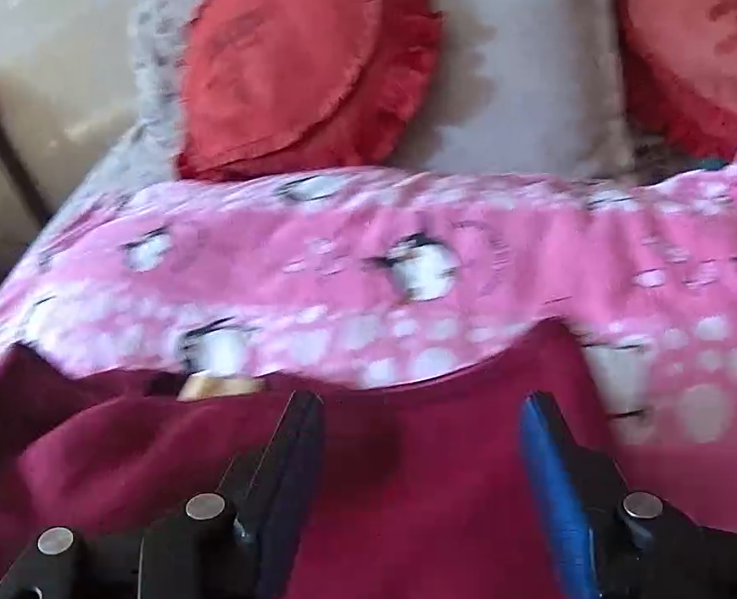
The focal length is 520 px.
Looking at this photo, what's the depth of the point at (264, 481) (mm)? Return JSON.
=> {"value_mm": 88}
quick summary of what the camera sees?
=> A two-jaw gripper is held over a maroon cloth on a pink penguin-print blanket, with red frilled cushions and a greyish pillow behind.
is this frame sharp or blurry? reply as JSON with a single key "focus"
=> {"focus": "blurry"}
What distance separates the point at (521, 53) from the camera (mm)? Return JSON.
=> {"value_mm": 522}
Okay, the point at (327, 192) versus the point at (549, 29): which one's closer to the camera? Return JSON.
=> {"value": "point at (327, 192)"}
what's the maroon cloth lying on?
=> the pink penguin-print blanket
